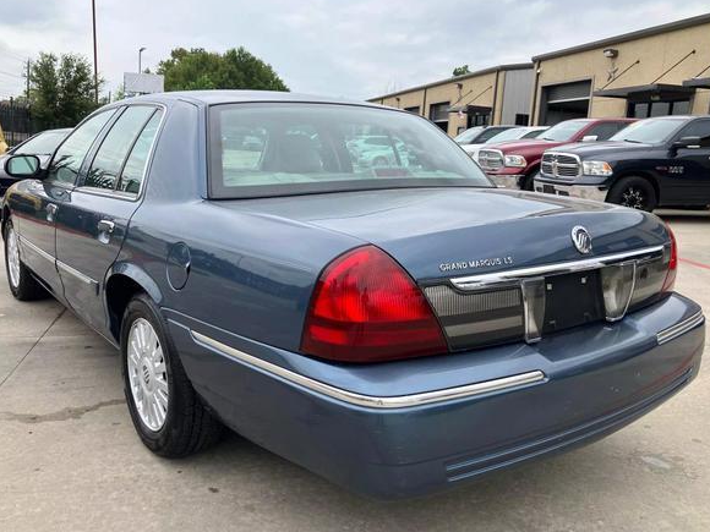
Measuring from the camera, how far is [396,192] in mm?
2729

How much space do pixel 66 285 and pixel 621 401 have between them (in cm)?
282

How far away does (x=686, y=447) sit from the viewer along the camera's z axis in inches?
117

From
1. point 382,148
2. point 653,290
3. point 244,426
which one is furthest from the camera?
point 382,148

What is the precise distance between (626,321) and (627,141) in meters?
9.33

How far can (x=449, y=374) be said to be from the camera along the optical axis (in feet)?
6.17

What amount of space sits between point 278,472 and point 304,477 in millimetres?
112

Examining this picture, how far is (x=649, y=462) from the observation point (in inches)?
111

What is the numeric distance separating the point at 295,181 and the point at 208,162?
35 cm

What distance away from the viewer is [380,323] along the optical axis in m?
1.88

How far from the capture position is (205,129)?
8.93ft

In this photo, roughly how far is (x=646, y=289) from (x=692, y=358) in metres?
0.36

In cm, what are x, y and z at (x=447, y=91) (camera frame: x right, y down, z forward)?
(554, -1050, 4015)

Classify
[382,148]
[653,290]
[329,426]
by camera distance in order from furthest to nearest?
[382,148] → [653,290] → [329,426]

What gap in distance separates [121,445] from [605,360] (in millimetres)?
1971

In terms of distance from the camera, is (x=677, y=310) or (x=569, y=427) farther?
(x=677, y=310)

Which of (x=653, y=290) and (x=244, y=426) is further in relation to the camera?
(x=653, y=290)

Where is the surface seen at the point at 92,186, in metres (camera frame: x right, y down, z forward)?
(-1.36, -0.41, 3.45)

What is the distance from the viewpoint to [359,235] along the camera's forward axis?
1972 millimetres

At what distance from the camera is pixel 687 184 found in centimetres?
1040

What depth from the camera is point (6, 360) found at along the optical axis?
3852 millimetres

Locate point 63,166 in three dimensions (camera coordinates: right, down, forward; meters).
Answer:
(-1.77, -0.60, 4.04)

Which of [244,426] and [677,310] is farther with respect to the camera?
[677,310]
